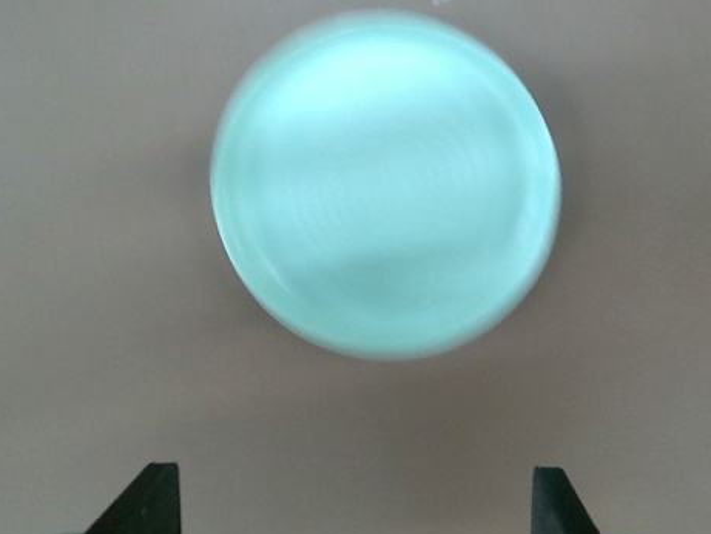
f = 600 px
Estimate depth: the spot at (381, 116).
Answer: Roughly 30.8 centimeters
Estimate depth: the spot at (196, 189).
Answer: Roughly 33.2 centimeters
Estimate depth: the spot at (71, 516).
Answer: Roughly 41.2 centimeters
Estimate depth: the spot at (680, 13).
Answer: Roughly 28.5 centimeters
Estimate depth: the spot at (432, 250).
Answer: Roughly 33.1 centimeters
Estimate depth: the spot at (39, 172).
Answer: Roughly 33.3 centimeters
